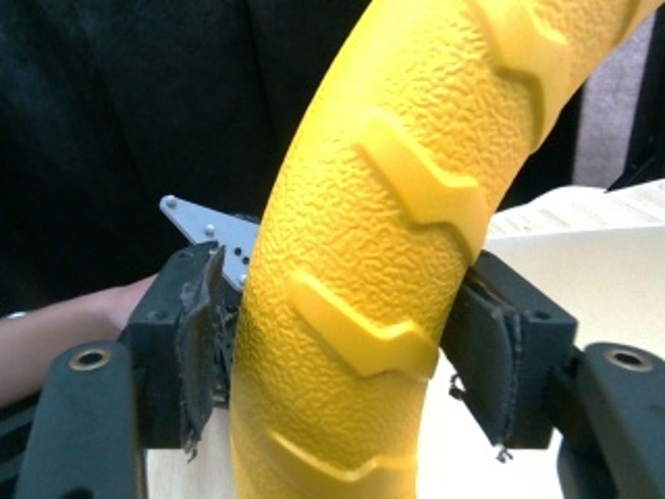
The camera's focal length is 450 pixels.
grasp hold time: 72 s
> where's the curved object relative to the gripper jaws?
between the two jaws
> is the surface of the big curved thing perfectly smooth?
no, it's textured with raised chevrons
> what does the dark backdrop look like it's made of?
It looks like dark fabric, maybe a curtain.
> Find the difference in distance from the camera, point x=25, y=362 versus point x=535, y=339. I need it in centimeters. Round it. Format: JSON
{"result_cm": 29}
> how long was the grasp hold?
72 s
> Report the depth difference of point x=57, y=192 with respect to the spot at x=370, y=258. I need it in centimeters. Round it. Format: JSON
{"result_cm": 102}
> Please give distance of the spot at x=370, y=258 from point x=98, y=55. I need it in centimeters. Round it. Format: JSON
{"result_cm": 111}
